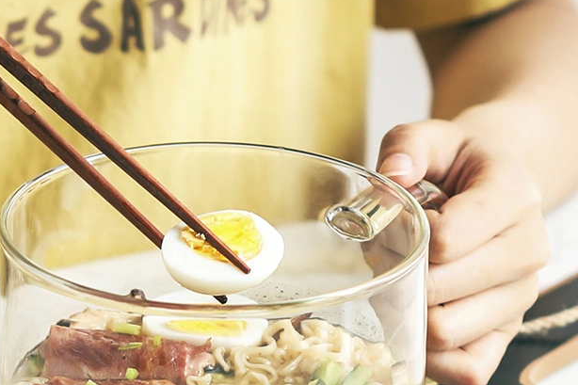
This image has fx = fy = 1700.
Seen from the camera, the glass bowl at (213, 384) lies at a depth of 27 inches.
The camera sees the sliced meat at (120, 355) at a depth of 27 inches.
At its longest, the soft boiled egg half at (205, 326) measures roughly 2 inches.
